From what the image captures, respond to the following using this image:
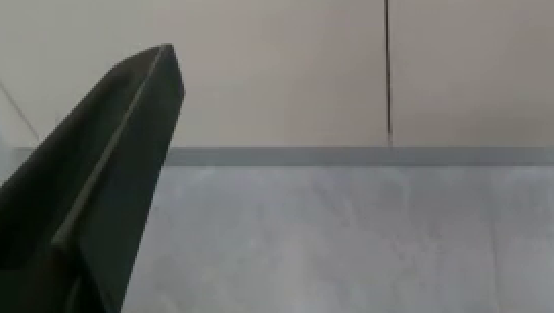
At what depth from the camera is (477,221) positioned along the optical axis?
0.778 meters

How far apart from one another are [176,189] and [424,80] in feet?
1.175

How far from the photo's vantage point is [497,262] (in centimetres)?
74.4

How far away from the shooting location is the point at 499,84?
2.094 feet

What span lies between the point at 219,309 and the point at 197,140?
0.187 meters

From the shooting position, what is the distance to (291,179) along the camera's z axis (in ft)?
2.770

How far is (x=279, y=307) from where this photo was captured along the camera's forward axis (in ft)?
2.462

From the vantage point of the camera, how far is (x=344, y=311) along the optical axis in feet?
2.417

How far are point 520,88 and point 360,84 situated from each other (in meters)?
0.162

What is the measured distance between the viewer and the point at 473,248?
75.8 centimetres

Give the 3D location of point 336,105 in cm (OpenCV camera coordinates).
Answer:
(6.3, -5.4, 68.4)

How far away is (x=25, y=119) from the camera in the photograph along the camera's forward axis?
73.9 centimetres

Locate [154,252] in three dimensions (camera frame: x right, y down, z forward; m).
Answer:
(-0.137, 0.108, 0.809)

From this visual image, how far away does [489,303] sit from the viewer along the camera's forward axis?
2.353 ft

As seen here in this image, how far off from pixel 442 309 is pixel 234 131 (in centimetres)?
29.8

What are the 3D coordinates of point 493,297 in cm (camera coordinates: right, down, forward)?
(24.0, 15.6, 72.1)

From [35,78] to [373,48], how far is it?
1.083 feet

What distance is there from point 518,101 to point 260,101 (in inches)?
10.46
